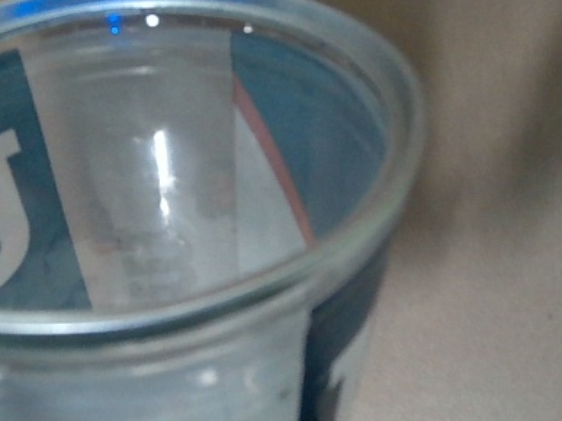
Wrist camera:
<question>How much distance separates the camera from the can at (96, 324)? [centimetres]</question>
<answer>Around 6.0 centimetres</answer>
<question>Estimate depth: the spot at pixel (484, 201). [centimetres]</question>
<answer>Around 13.6 centimetres</answer>
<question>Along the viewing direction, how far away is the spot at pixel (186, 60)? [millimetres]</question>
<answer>Around 120 millimetres</answer>
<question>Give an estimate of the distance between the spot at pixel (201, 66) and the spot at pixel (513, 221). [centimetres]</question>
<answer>Around 8.1 centimetres</answer>
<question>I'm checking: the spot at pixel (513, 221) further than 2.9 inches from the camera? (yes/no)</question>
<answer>Yes</answer>
